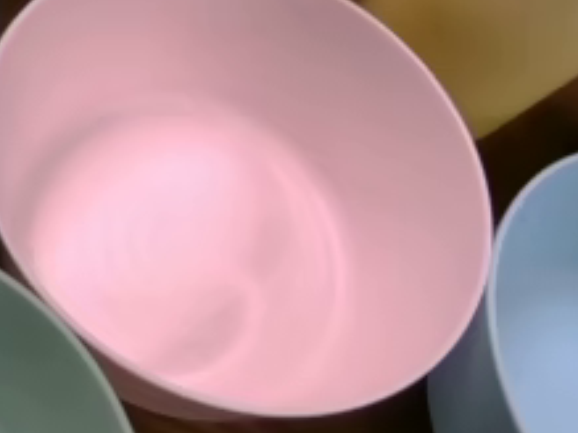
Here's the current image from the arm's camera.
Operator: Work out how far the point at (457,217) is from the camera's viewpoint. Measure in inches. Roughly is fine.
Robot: The depth of the point at (457,217) is 8in.
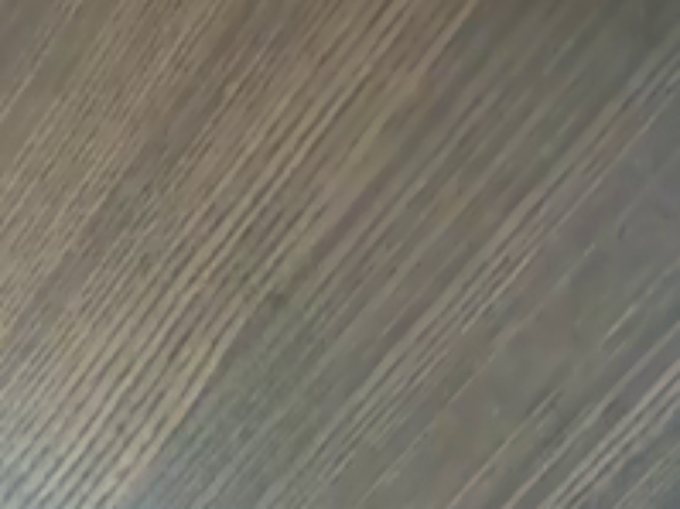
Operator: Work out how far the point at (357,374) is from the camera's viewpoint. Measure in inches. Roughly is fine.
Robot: The depth of the point at (357,374) is 11in.
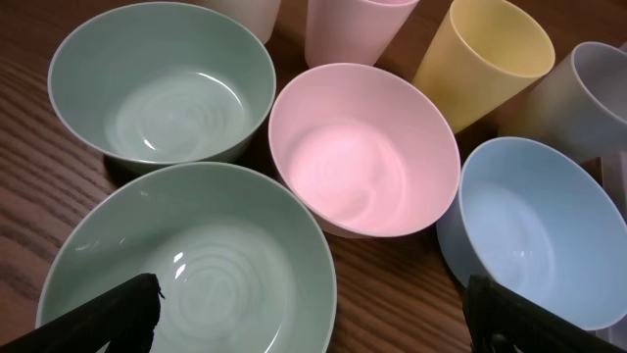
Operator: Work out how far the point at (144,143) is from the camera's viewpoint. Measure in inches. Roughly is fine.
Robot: The depth of the point at (144,143) is 8in.
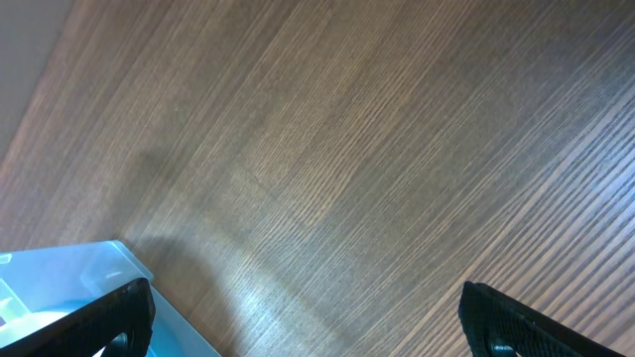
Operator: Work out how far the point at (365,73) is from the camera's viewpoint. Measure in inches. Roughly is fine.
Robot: The depth of the point at (365,73) is 11in.
